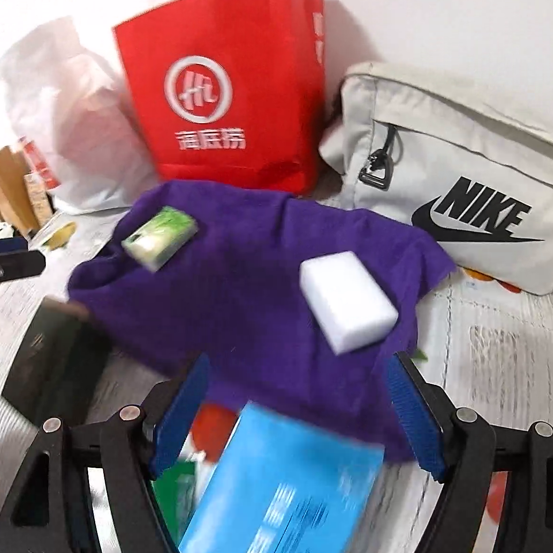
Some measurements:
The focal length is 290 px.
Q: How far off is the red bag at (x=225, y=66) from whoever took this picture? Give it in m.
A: 0.23 meters
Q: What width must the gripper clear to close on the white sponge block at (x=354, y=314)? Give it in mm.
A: 57 millimeters
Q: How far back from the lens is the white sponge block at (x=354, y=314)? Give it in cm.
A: 21 centimeters
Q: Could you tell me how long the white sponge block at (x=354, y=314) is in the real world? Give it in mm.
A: 83 millimeters
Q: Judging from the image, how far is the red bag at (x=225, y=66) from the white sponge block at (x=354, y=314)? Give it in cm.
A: 27 centimeters
